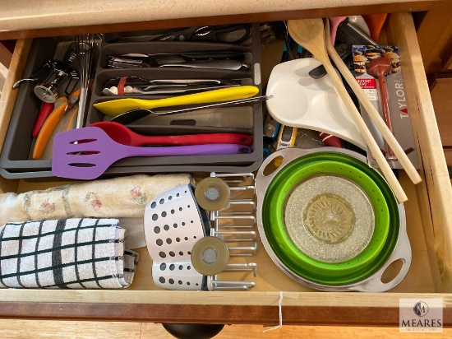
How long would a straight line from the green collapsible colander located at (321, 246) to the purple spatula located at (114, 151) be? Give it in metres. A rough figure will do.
0.36m
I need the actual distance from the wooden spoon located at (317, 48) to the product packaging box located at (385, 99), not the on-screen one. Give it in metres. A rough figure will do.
0.14m
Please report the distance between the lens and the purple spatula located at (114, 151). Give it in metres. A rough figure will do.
1.01m
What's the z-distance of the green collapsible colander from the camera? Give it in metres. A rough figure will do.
0.98m
